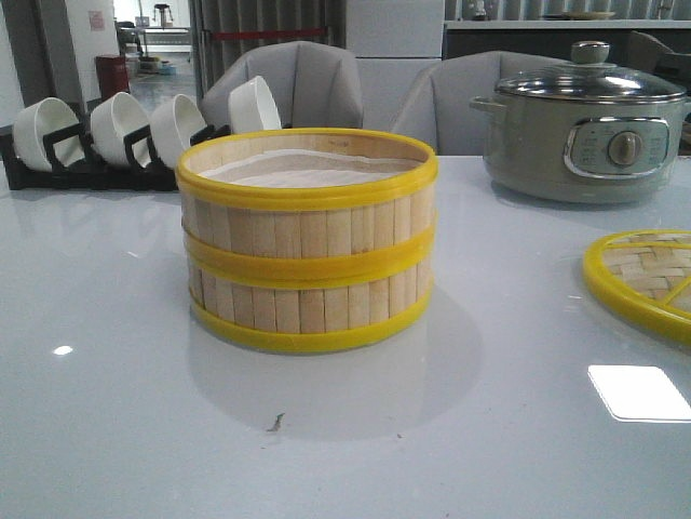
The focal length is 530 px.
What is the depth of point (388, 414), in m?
0.346
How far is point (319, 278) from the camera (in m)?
0.379
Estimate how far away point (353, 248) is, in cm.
37.7
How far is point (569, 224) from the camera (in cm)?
66.3
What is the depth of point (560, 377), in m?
0.378
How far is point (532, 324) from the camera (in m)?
0.442
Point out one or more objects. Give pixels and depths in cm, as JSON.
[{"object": "woven bamboo steamer lid", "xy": [647, 273], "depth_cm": 45.9}, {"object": "black dish rack", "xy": [70, 165], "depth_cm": 84.1}, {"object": "green electric cooking pot", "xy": [570, 150], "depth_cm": 64.2}, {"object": "glass pot lid", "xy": [590, 74], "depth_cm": 69.8}]
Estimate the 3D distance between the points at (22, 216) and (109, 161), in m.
0.144
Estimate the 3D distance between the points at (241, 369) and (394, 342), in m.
0.120
